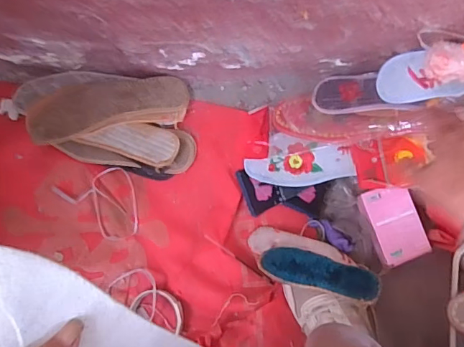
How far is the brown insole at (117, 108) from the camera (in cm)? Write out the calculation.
Edge pixels: (25, 120), (190, 92)
Actual span ~ 24.8 cm
Span in the image = sqrt((190 - 25)**2 + (120 - 92)**2) = 167 px
Focal length ~ 440 px
Distance from the camera = focal length * actual span / span in the image = 440 * 24.8 / 167 = 65.3 cm
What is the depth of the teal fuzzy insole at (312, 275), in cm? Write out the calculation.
Edge pixels: (260, 259), (379, 286)
Actual span ~ 16.8 cm
Span in the image = sqrt((379 - 260)**2 + (286 - 259)**2) = 122 px
Distance from the camera = focal length * actual span / span in the image = 440 * 16.8 / 122 = 60.6 cm
